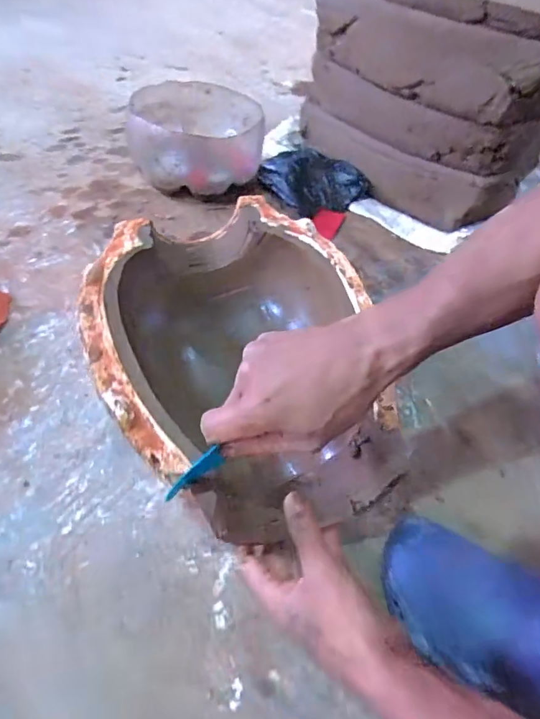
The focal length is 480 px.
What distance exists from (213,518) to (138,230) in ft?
1.126

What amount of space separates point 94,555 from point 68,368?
23.6cm

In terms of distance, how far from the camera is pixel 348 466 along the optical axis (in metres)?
0.430

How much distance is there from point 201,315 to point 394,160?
0.496 meters

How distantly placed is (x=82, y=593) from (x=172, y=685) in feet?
0.350

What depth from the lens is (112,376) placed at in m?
0.424

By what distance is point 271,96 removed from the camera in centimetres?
124.2

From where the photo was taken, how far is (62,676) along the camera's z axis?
1.284ft

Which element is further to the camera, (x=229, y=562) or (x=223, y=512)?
(x=229, y=562)

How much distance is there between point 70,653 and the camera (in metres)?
0.401

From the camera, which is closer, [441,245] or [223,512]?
[223,512]

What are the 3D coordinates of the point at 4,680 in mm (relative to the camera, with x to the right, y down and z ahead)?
(-210, 248, 384)

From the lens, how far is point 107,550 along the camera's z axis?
0.455m

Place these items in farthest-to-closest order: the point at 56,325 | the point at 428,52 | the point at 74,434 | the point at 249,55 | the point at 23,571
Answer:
the point at 249,55 > the point at 428,52 > the point at 56,325 > the point at 74,434 > the point at 23,571

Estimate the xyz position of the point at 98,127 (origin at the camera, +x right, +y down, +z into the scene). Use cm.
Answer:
(-37.7, -51.2, 98.3)

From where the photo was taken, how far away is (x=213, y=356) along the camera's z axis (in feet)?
2.036

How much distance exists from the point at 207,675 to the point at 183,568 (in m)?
0.085

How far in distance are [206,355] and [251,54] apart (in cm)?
124.2

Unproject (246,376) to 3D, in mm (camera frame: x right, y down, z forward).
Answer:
(-17, 10, 329)

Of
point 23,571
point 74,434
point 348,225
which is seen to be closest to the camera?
point 23,571

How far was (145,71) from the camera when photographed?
1.213 meters

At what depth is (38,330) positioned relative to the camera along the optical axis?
1.989ft
